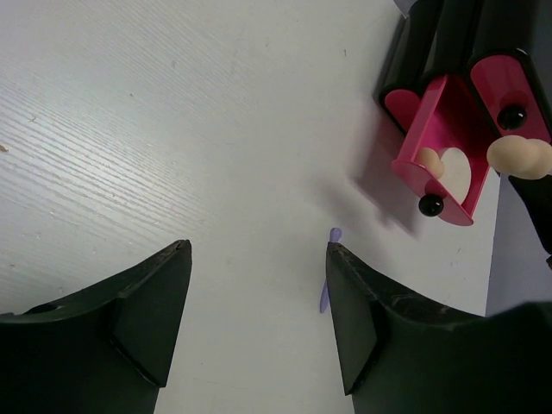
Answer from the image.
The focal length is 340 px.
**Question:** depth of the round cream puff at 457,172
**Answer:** 480 millimetres or so.

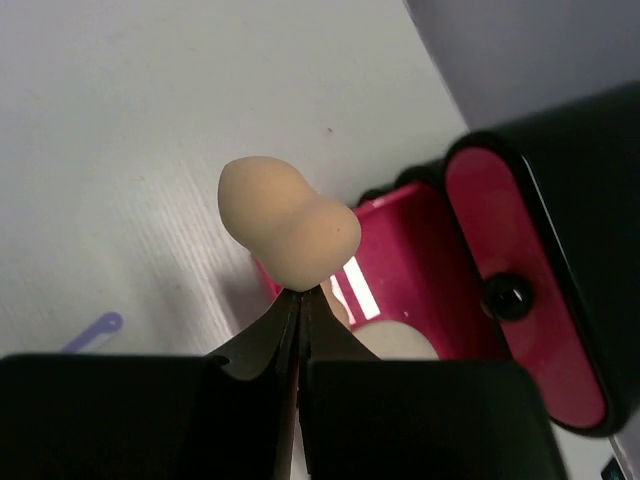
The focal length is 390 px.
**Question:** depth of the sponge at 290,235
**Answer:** 129 millimetres or so.

